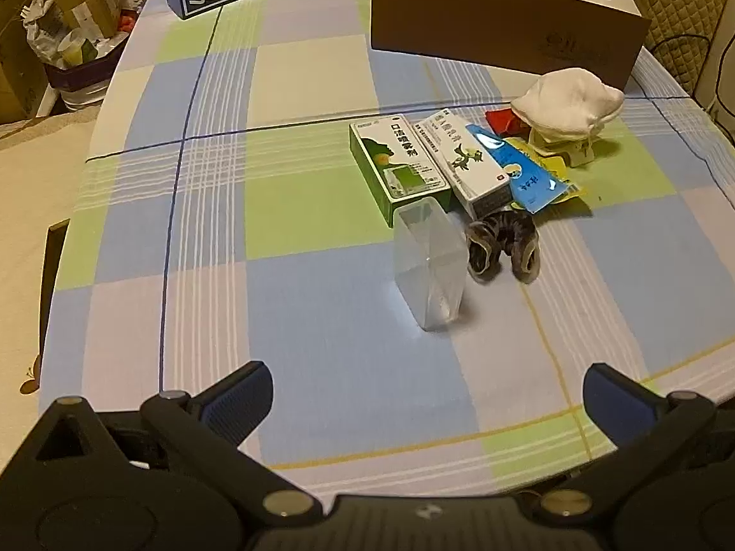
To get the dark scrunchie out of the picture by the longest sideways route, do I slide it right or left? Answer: left
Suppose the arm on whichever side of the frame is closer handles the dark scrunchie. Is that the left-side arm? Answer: no
